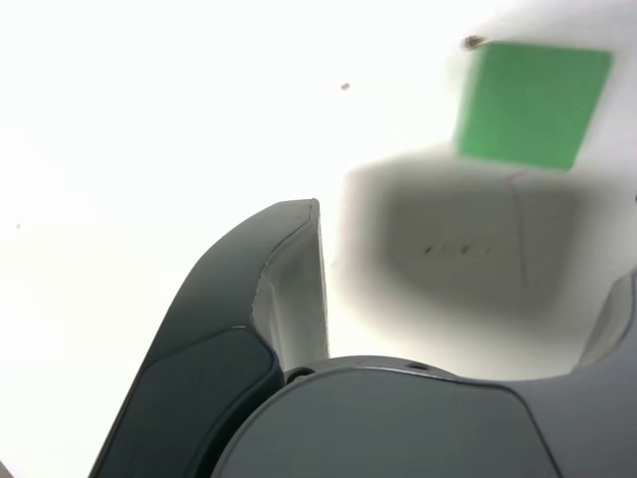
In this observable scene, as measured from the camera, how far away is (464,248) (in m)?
0.204

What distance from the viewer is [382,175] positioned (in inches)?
7.87

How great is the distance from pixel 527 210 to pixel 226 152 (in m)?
0.159

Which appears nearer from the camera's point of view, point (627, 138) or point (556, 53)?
point (556, 53)

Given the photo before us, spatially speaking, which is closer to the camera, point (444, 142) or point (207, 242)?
point (444, 142)

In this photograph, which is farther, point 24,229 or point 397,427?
point 24,229

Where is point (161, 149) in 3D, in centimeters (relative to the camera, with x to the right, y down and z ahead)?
(-9.0, -5.3, 22.8)

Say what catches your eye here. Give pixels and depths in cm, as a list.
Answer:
- green cube [532, 105]: 13.6 cm

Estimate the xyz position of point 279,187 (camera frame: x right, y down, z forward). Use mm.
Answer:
(-20, -29, 218)

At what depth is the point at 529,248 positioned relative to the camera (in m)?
0.195

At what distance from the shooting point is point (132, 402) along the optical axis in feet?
0.211

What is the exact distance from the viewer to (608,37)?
15.3cm

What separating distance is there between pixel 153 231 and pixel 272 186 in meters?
0.092

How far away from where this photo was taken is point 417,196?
0.654ft

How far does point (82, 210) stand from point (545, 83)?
274 mm

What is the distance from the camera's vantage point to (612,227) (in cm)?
18.1

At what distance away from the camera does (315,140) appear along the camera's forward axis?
0.202 metres

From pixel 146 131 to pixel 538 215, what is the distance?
8.52 inches
